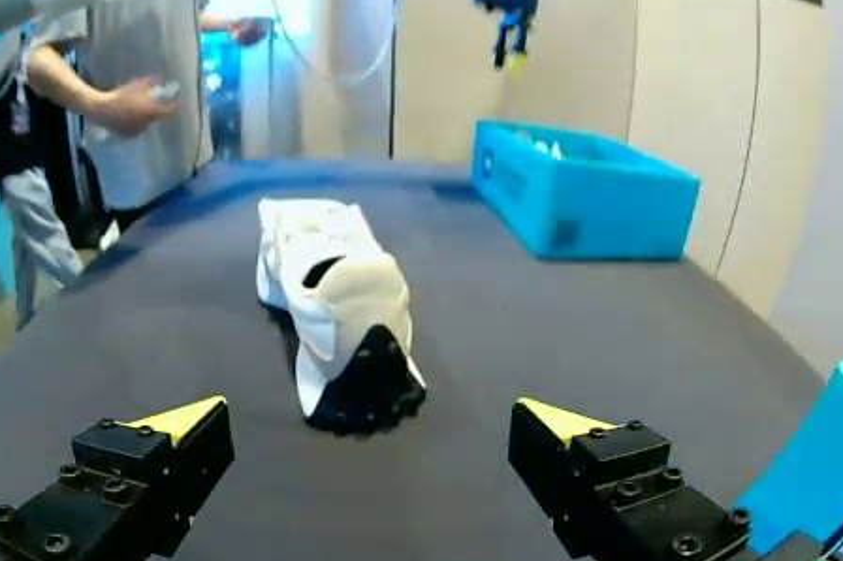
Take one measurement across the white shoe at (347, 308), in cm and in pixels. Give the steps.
Physical span ~ 7.8 cm
Opposite edges: (291, 317), (409, 300)
Apparent span = sqrt((409 - 291)**2 + (317 - 300)**2) = 119 px
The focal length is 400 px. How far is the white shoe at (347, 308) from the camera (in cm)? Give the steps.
Distance from the camera = focal length * physical span / apparent span = 400 * 7.8 / 119 = 26.2 cm
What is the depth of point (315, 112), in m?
2.02
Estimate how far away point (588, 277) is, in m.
0.47
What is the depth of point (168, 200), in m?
0.72
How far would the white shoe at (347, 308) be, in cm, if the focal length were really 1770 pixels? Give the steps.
Distance from the camera = focal length * physical span / apparent span = 1770 * 7.8 / 119 = 116.0 cm
